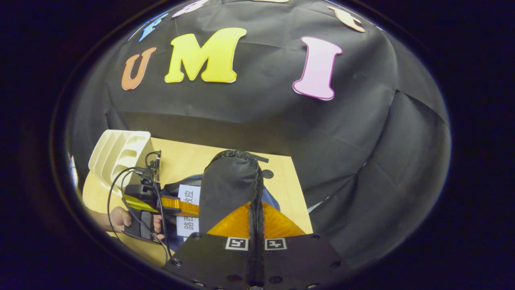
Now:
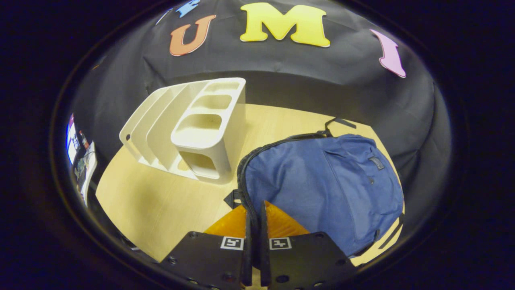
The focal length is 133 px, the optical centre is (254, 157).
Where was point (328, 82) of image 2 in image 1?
[232, 121]
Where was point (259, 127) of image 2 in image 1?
[173, 165]
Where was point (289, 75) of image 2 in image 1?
[198, 118]
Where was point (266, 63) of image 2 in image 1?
[181, 106]
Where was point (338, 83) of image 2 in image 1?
[243, 121]
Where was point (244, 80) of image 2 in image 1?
[148, 134]
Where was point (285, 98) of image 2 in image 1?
[198, 137]
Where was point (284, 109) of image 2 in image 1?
[199, 147]
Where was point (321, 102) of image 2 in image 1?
[230, 140]
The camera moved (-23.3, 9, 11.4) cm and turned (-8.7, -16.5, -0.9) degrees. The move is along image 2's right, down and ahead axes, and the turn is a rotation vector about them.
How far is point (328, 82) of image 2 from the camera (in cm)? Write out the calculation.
Same point in image 1: (232, 121)
Lens distortion: too large to triangulate
Depth ≈ 39.6 cm
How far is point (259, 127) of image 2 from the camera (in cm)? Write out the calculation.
Same point in image 1: (173, 165)
Lens distortion: too large to triangulate
Depth ≈ 48.2 cm
